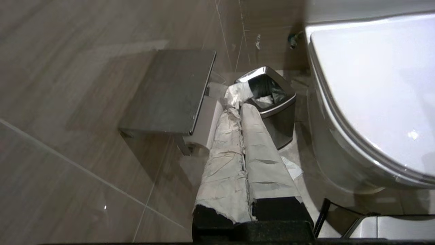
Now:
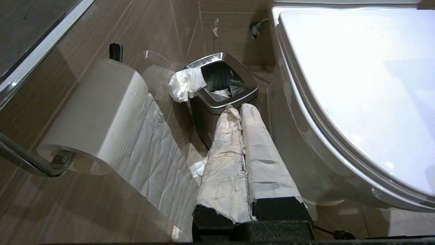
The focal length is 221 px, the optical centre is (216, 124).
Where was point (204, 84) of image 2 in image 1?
[251, 95]
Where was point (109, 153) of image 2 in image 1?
[209, 145]
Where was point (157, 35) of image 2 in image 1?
[216, 64]
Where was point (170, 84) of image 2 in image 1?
[225, 97]
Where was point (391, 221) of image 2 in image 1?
[431, 210]
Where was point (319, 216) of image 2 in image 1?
[356, 203]
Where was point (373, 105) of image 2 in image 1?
[385, 108]
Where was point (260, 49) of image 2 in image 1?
[299, 56]
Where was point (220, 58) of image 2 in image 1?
[263, 71]
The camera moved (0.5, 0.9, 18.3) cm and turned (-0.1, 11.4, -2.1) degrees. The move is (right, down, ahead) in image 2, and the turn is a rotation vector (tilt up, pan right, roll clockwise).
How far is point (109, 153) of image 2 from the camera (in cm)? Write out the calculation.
In image 1: (209, 145)
Lens distortion: small
Corrected for the turn = (209, 145) rotated by (0.1, -11.4, 2.1) degrees = (163, 144)
Parallax in x = 163 - 109 = 54 px
Pixels from centre = 163 - 216 = -53 px
Depth = (focal length * move right - pixels from centre * move ahead) / parallax = (221 * 0.5 - (-53) * 18.3) / 54 = (110.5 - (-969.9)) / 54 = 1080.4 / 54 = 20.0 cm
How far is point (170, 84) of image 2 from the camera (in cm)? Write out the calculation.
In image 1: (225, 97)
Lens distortion: small
Corrected for the turn = (225, 97) rotated by (0.1, -11.4, 2.1) degrees = (182, 96)
Parallax in x = 182 - 170 = 12 px
Pixels from centre = 182 - 216 = -34 px
Depth = (focal length * move right - pixels from centre * move ahead) / parallax = (221 * 0.5 - (-34) * 18.3) / 12 = (110.5 - (-622.2)) / 12 = 732.7 / 12 = 61.1 cm
